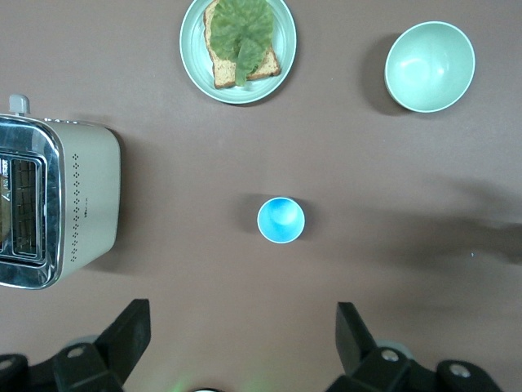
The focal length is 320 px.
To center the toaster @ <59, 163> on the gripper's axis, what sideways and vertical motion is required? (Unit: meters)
0.273 meters to the left; 0.088 meters up
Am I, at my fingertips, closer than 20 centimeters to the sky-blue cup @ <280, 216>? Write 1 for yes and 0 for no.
0
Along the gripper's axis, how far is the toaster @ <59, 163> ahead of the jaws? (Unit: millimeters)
approx. 277 millimeters
